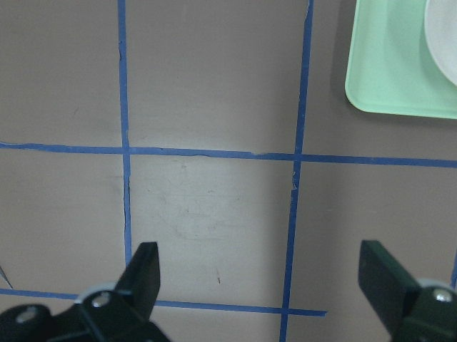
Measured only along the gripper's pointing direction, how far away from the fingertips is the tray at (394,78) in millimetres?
302 millimeters forward.
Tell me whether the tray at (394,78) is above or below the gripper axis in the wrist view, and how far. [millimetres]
About 99 millimeters up.
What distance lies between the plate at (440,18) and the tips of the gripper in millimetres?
420 millimeters from the fingertips.
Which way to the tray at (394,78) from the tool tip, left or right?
My answer: right.
